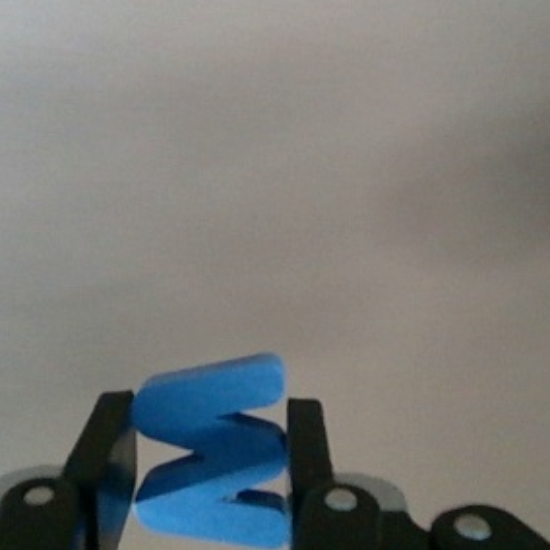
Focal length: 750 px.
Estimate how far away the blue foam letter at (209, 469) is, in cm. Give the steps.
Real size ≈ 3.5 cm
Edges: (207, 364), (211, 540)
Size in the image = √((211 - 207)² + (540 - 364)²) = 176 px
Depth = focal length × real size / size in the image = 750 × 3.5 / 176 = 14.9 cm
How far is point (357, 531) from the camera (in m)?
0.11
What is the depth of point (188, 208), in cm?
27.3
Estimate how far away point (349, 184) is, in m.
0.26
